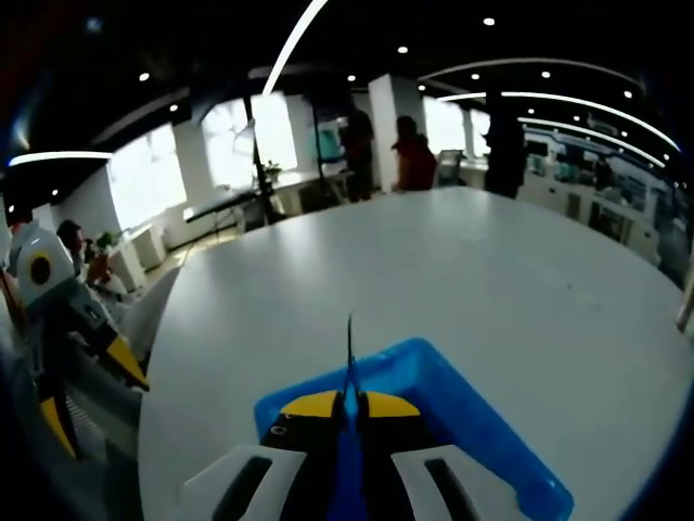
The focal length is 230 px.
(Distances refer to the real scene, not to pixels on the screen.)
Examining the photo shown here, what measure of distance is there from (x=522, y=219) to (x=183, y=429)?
2.716ft

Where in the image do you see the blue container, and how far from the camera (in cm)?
[466, 407], 11.3 cm

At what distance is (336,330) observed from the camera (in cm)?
25.0

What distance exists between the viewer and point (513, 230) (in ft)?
1.484

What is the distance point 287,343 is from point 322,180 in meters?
1.838

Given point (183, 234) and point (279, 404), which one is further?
point (183, 234)

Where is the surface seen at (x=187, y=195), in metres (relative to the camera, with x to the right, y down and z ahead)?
(-2.955, -1.511, 3.218)

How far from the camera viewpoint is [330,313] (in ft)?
0.915

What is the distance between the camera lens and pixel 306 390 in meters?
0.131

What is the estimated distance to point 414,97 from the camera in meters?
3.033

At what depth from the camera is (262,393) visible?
18.4 cm

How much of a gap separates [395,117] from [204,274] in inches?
155.10

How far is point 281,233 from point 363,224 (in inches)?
8.53

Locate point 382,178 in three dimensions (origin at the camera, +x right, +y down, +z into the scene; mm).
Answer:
(622, -1941, 4122)

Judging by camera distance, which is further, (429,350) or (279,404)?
(429,350)

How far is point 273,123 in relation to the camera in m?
3.291

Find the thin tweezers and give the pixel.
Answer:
(349, 359)

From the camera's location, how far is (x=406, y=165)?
151.3cm

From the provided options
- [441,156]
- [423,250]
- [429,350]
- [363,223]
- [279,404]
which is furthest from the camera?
[441,156]
